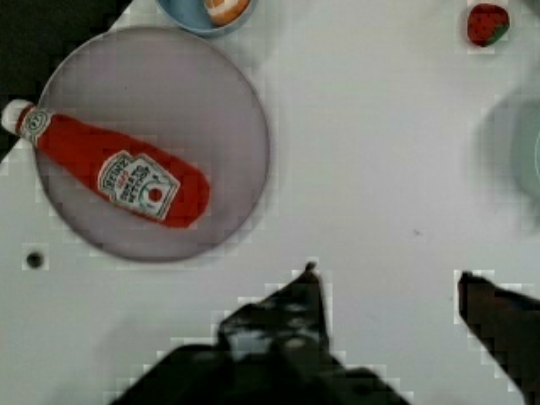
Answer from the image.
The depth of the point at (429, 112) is 22.5 in.
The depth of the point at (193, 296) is 22.4 in.
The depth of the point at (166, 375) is 3.9 in.
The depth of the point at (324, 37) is 22.6 in.
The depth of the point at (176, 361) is 4.0 in.
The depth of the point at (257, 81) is 22.5 in.
